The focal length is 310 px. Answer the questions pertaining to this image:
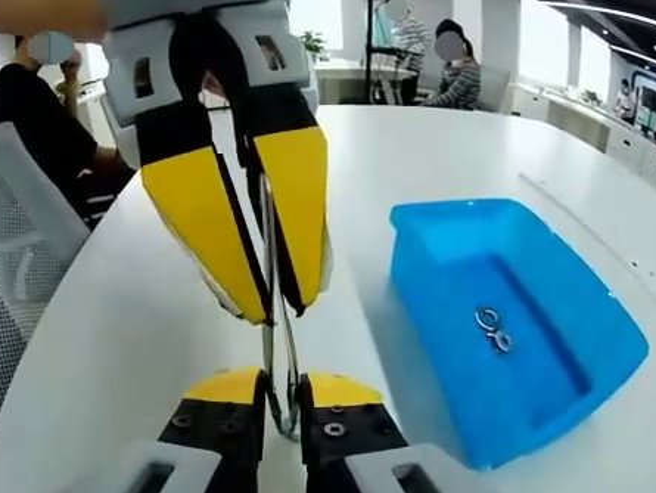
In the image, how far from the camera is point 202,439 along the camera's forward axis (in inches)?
2.42

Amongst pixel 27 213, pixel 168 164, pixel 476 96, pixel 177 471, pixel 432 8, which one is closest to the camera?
pixel 177 471

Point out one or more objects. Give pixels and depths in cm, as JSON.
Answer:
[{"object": "washers", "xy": [493, 328], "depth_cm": 18.0}]

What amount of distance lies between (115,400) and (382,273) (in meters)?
0.197

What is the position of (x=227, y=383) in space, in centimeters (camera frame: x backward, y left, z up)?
(-9.2, 3.2, -4.6)

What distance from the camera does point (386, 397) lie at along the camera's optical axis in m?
0.149

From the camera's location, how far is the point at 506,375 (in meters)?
0.152

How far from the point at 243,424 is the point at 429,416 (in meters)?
0.110

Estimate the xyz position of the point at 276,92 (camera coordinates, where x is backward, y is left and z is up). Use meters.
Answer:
(-0.088, 0.015, 0.048)

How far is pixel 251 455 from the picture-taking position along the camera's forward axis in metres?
0.061

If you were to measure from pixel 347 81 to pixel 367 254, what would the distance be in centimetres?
259.6

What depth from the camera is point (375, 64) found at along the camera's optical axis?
1.928 metres

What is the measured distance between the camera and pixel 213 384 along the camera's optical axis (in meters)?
0.089

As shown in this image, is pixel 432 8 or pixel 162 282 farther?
pixel 432 8

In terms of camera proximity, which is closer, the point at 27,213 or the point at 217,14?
the point at 217,14

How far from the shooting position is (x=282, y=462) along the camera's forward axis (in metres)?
0.118

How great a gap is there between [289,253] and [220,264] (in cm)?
1.6

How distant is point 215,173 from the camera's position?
7.1cm
